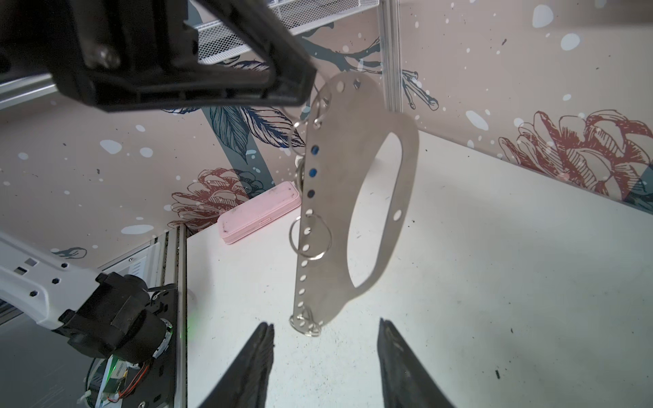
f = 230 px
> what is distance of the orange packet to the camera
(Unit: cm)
This image doesn't seem to have an orange packet in it.
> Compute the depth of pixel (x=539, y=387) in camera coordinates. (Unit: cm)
24.4 centimeters
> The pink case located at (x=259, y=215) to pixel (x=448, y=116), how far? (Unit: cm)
55.7 centimeters
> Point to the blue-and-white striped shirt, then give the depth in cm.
I don't see the blue-and-white striped shirt anywhere in the frame.
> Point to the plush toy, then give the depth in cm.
I can't see the plush toy here.
